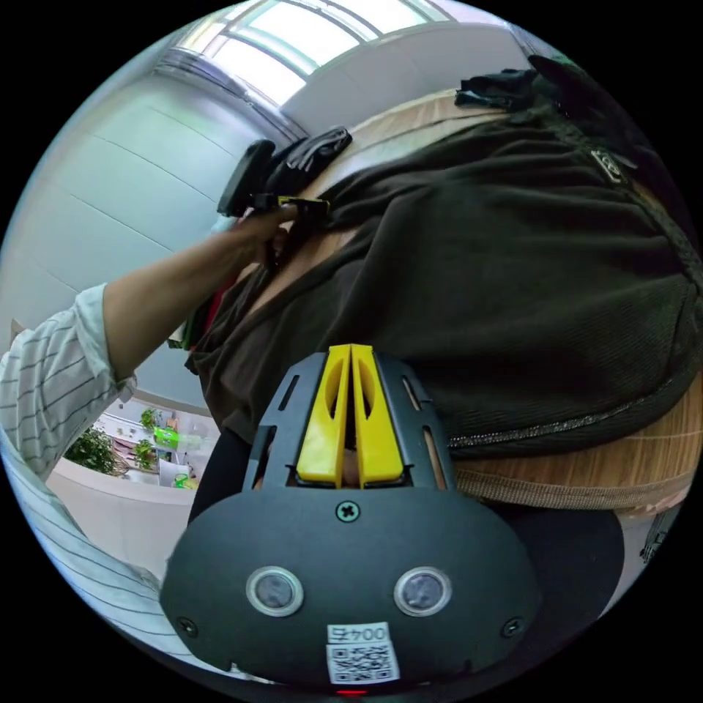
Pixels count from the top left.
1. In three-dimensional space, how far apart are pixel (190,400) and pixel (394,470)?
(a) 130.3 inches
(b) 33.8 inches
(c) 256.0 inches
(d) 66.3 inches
d
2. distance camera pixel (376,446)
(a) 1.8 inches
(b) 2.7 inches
b
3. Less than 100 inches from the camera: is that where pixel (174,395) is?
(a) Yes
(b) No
a
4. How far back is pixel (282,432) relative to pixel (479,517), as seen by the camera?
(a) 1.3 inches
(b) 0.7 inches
a
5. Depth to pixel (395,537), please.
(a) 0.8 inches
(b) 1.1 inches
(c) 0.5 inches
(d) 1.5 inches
d
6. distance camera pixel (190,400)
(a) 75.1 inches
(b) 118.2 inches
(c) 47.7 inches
c
